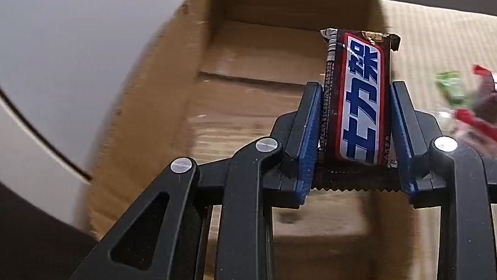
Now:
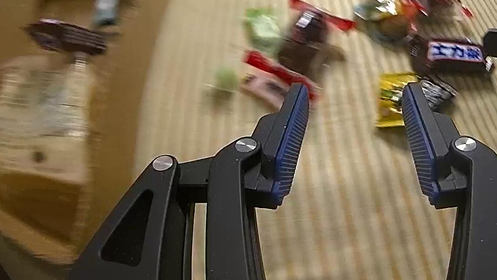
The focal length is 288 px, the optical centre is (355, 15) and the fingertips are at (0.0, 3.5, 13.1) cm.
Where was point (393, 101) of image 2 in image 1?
out of view
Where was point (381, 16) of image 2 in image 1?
out of view
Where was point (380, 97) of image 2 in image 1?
out of view
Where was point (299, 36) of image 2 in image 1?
out of view
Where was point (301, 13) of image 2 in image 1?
[491, 80]
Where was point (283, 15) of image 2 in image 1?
[464, 78]
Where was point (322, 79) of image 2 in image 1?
out of view
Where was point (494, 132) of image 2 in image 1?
out of view
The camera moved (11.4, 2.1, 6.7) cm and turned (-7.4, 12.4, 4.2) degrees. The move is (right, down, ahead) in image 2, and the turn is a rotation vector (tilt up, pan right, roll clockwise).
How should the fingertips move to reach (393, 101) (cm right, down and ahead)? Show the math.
Match in image 1: out of view, so can't triangulate
Depth ≈ 19.2 cm
Right of the camera ≈ 2.6 cm
Down from the camera ≈ 6.0 cm
From the fingertips = (right, down, depth) − fingertips = (2.6, 6.0, 19.2) − (0.0, 3.5, 13.1) = (2.6, 2.5, 6.1) cm
Between the fingers? no
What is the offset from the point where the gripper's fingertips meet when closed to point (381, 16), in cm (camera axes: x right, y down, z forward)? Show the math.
Match in image 1: out of view, so can't triangulate
Depth ≈ 24.3 cm
Right of the camera = (x − centre x) × depth ÷ focal length = (381 − 355) × 24.3 ÷ 288 = 2.2 cm
Down from the camera = (y − centre y) × depth ÷ focal length = (16 − 15) × 24.3 ÷ 288 = 0.1 cm
From the fingertips = (right, down, depth) − fingertips = (2.2, 0.1, 24.3) − (0.0, 3.5, 13.1) = (2.2, -3.4, 11.2) cm
Between the fingers? no
